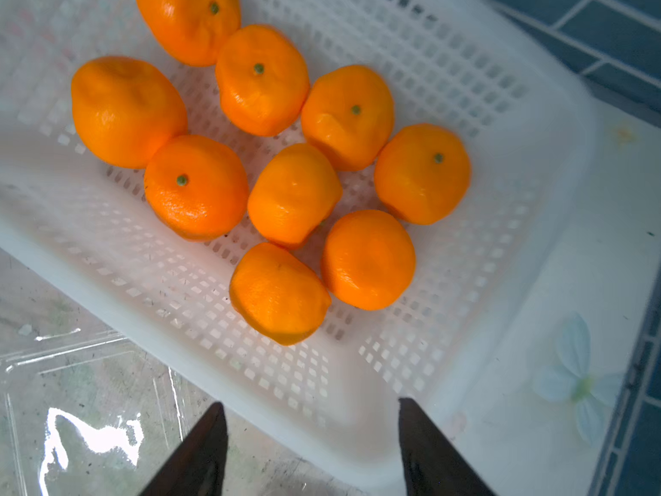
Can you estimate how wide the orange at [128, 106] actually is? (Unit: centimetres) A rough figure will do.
7 centimetres
